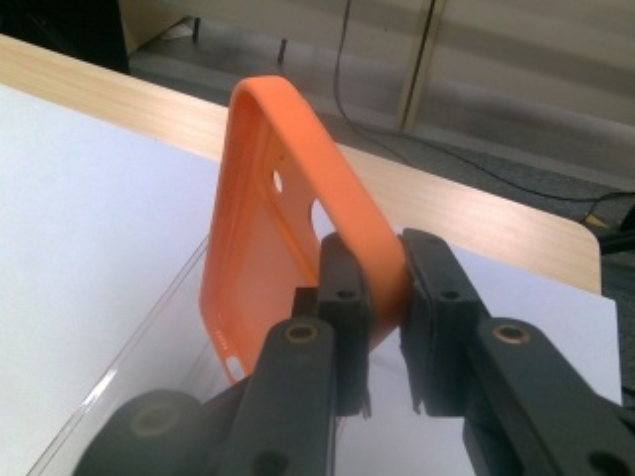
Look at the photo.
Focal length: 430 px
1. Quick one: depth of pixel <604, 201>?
1.438 m.
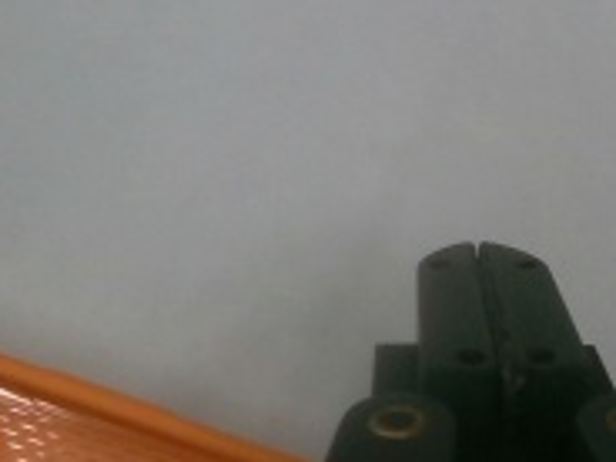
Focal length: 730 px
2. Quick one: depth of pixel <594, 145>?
0.143 m.
